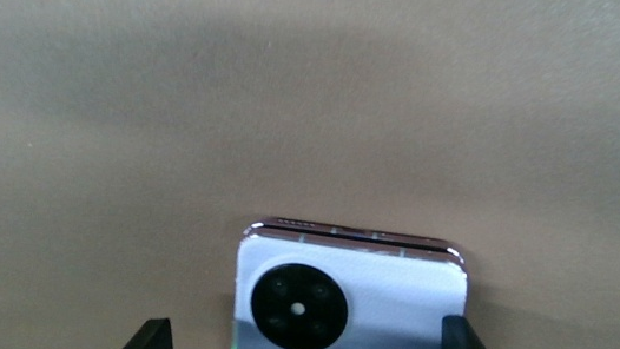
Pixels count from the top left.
<question>In this image, is the phone seen at (347, 341) less than 1 cm from the tips of the fingers?</question>
<answer>no</answer>
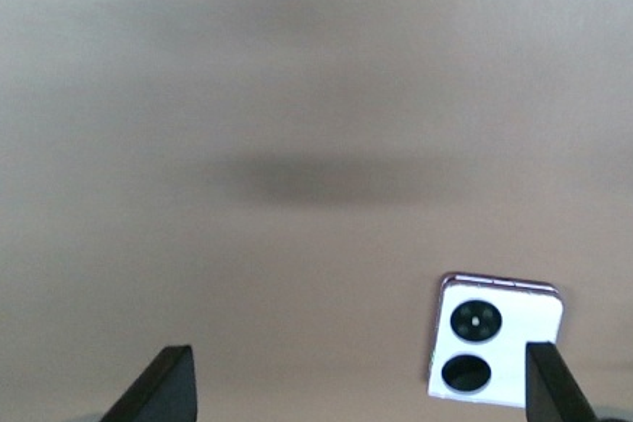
<question>In this image, is the phone less than 40 cm from the tips of the fingers?</question>
<answer>yes</answer>
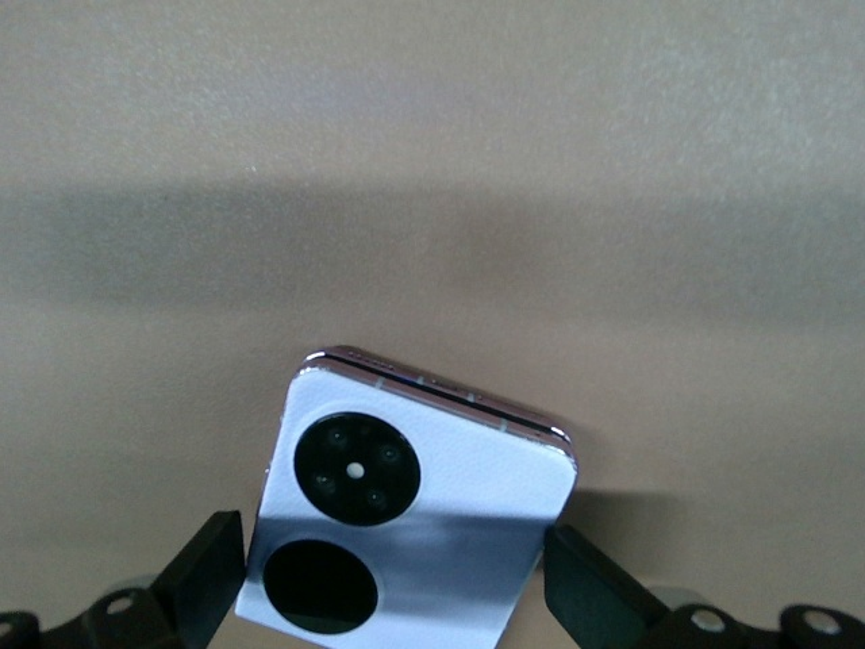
<question>In this image, is the phone seen at (421, 473) less than 7 cm from the tips of the fingers?</question>
<answer>yes</answer>
